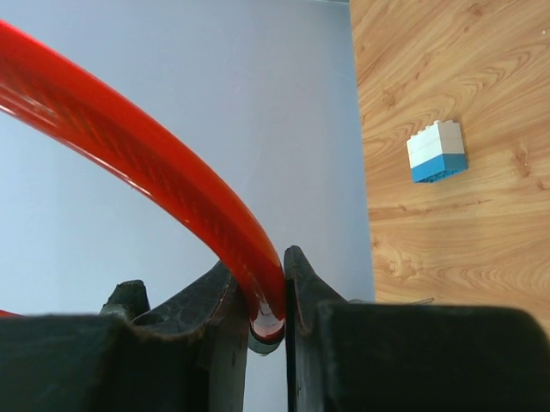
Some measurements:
**Question:** From this vantage point, how far off is point (x=147, y=16)? Round it. Spell it out.
**Answer:** Sixty-six centimetres

**Question:** Give me the depth of point (x=282, y=291). Round it. Spell it out.
**Answer:** Ten centimetres

**Question:** What's the distance to point (x=151, y=318) from the camera position? Round it. Spell it out.
**Answer:** Eight centimetres

